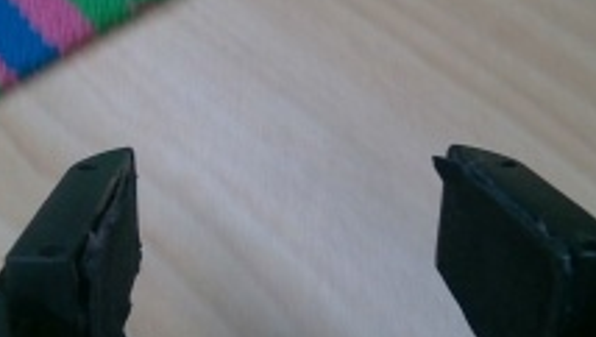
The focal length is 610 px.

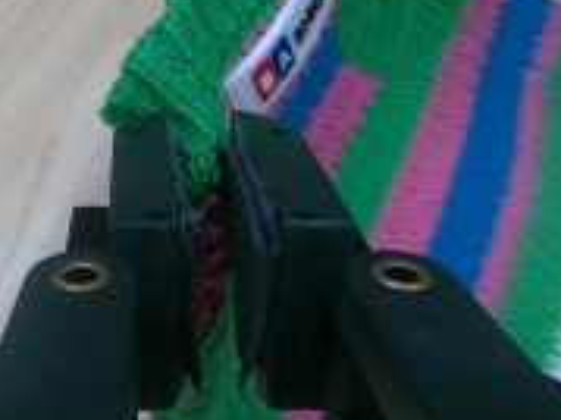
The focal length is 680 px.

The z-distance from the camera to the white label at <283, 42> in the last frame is 5.2 in.
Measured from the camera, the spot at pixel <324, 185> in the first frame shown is 6.6 in away.
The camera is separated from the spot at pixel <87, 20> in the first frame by 7.2 in.
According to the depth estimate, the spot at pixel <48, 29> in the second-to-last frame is 7.1 in from the camera.
